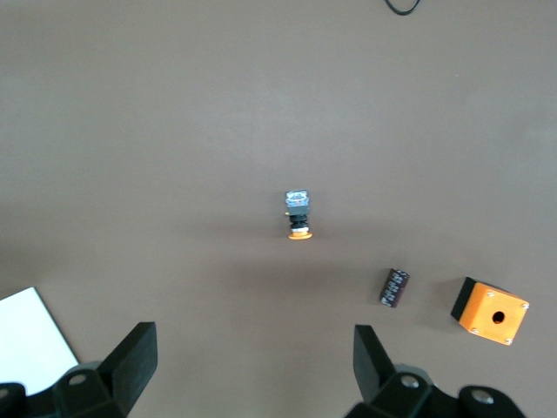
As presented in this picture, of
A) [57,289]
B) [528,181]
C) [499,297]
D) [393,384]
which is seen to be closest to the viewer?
[393,384]

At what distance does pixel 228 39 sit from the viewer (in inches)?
21.37

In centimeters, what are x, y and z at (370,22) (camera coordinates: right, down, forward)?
(14.3, -30.1, 53.5)

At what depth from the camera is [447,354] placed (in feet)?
2.01

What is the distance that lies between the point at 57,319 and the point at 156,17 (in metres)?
0.56

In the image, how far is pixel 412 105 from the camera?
55.2 cm

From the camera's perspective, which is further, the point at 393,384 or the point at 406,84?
the point at 406,84

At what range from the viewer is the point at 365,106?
0.55 m

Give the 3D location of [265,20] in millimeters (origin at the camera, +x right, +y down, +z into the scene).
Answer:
(-25, -305, 537)

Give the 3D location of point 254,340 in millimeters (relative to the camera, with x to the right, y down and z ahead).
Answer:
(-48, 239, 615)

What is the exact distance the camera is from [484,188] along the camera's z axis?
56.8 cm

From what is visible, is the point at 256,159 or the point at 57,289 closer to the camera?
the point at 256,159

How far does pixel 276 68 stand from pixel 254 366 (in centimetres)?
52.7

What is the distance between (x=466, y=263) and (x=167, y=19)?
2.131ft

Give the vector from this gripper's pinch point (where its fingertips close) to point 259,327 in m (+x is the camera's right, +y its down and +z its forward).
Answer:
(-0.027, 0.154, 0.448)

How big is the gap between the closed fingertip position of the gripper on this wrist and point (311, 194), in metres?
0.42

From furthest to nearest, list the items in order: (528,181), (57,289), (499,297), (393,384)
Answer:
(57,289)
(528,181)
(499,297)
(393,384)

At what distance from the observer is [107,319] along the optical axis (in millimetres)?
615

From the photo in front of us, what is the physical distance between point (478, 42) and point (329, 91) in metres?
0.25

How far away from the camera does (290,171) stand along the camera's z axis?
1.873 feet

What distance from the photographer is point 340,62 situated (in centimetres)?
54.4

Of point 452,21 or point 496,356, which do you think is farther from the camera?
point 496,356

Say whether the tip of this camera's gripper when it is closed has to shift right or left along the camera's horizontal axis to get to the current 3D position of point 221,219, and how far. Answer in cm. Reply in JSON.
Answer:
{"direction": "left", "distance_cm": 9.2}

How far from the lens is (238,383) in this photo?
2.060ft

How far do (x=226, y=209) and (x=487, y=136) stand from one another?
45.5 cm

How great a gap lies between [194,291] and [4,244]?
0.35m

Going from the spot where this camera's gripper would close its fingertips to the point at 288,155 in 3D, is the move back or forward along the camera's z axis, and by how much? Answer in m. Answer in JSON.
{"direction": "forward", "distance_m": 0.403}
